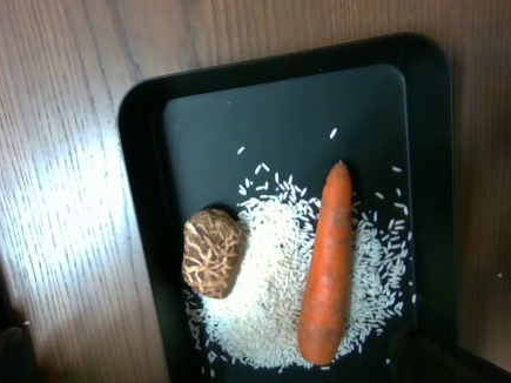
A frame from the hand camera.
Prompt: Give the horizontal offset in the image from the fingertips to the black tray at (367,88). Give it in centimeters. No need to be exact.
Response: Right 10 cm.

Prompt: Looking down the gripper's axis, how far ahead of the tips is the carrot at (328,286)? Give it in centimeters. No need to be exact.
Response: 13 cm.

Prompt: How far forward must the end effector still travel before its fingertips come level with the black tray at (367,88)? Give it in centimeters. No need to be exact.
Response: 18 cm.

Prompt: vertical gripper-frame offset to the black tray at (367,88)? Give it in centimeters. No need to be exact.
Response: Up 4 cm.

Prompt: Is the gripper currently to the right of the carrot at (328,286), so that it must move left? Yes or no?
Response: No.

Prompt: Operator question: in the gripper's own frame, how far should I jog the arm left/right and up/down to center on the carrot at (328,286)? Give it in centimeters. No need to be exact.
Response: Right 8 cm / down 8 cm.

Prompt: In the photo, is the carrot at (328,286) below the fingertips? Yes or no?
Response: No.

